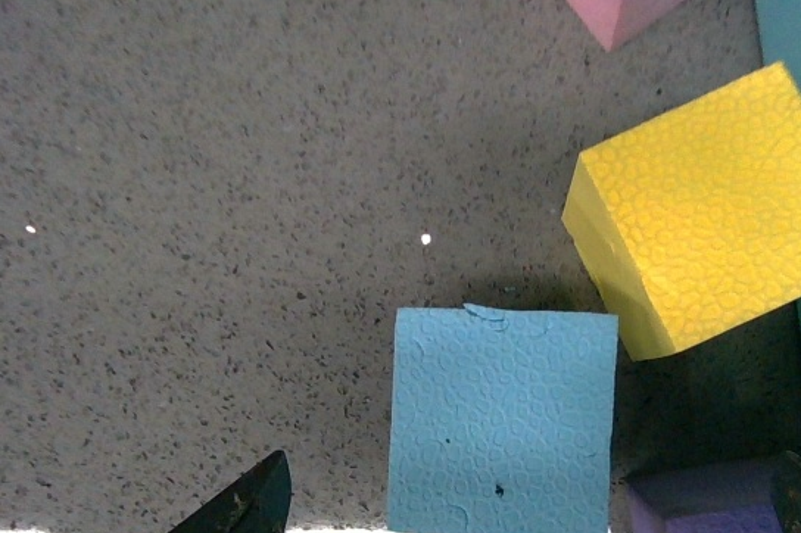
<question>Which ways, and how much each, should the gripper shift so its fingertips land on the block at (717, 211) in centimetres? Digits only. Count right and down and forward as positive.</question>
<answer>(5.4, -2.3, 6.8)</answer>
